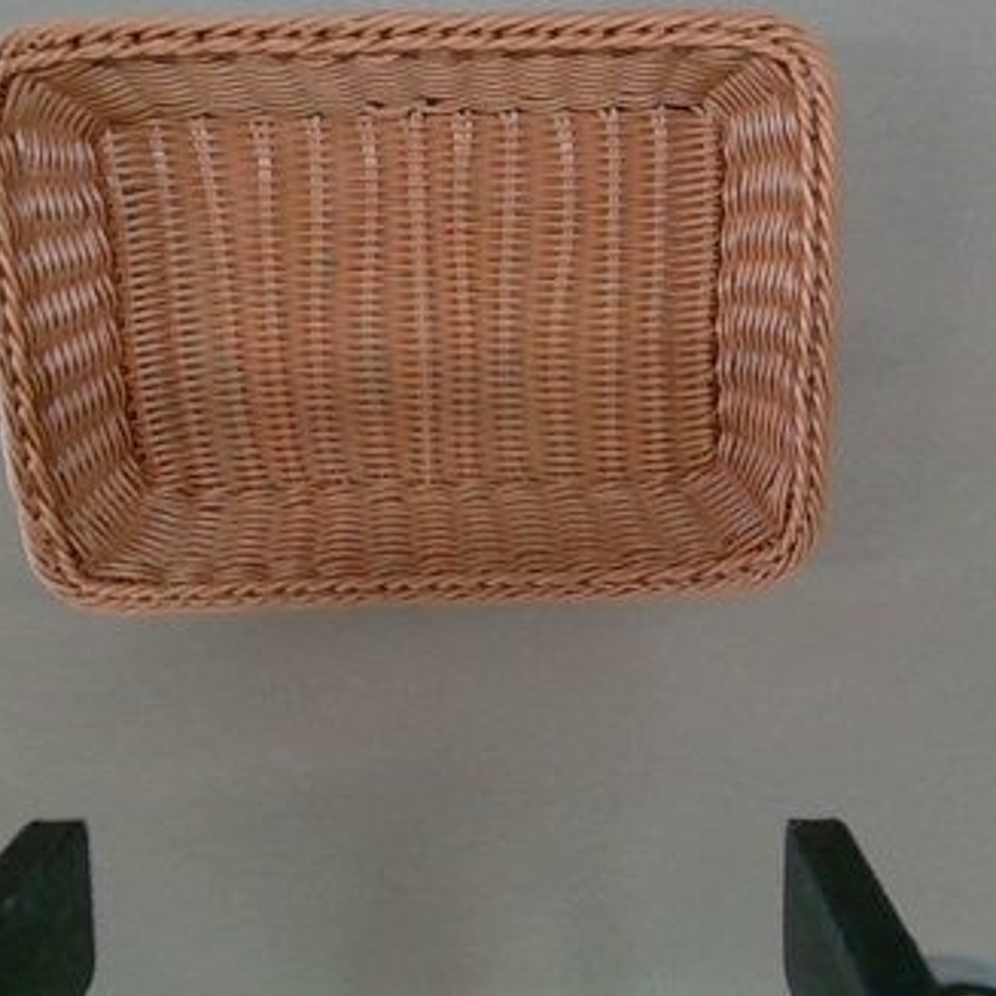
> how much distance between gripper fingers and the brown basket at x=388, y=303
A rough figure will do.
~39 cm
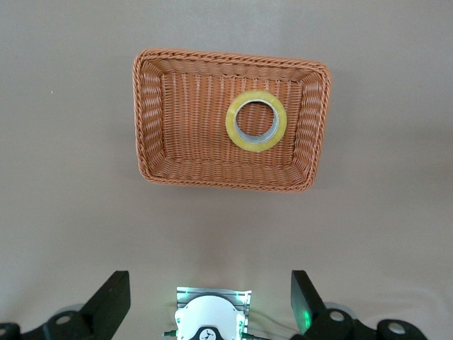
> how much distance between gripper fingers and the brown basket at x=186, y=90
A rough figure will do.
~43 cm
